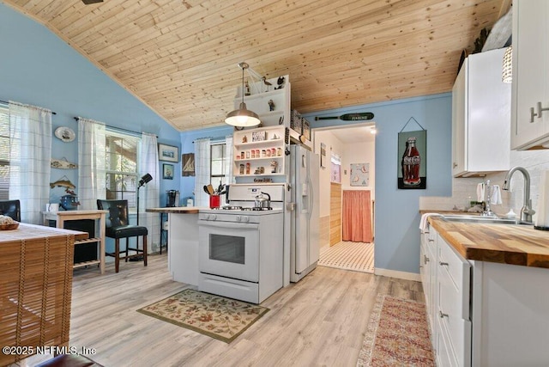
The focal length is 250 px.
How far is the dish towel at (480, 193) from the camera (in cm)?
220.5
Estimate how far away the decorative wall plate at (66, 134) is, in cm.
371.9
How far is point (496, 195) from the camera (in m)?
2.006
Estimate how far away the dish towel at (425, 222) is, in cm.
218.8
